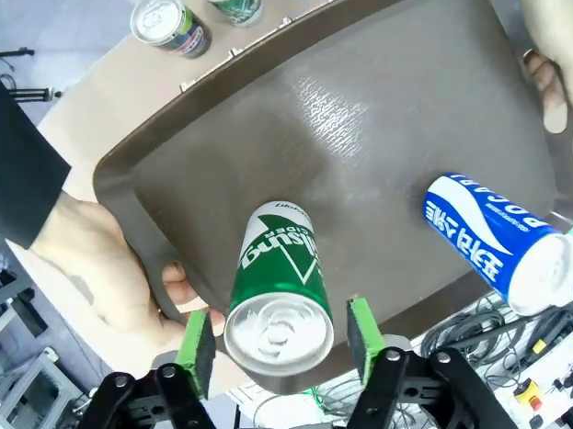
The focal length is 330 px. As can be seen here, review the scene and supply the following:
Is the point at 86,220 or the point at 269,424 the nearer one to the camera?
the point at 86,220

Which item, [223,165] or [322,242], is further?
[322,242]

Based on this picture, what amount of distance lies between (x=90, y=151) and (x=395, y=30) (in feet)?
1.436

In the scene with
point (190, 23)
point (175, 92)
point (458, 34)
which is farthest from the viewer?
point (175, 92)

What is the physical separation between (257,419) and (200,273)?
2.346 feet

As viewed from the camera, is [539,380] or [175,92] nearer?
[175,92]

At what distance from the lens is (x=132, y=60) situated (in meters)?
0.396

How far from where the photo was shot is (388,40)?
22.7 centimetres

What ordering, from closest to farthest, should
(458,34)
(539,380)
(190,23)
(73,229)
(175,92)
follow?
(73,229), (458,34), (190,23), (175,92), (539,380)

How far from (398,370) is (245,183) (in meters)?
0.196

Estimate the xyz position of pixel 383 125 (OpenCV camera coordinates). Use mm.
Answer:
(77, -71, 251)

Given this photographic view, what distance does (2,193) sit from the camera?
15.8cm

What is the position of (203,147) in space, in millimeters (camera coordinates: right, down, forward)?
(-65, -53, 254)

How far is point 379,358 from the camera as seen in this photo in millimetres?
108

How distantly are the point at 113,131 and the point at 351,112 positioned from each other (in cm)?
35.3

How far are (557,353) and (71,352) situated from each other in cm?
250.7

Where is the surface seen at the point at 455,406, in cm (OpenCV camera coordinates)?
(5.5, 6.3, 8.6)

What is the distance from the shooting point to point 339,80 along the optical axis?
0.238 m

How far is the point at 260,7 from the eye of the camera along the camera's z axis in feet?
1.143

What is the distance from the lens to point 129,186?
0.261 metres

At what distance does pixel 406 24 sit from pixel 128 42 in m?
0.369

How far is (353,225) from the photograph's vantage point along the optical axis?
0.921 ft

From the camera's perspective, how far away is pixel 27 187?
0.173m
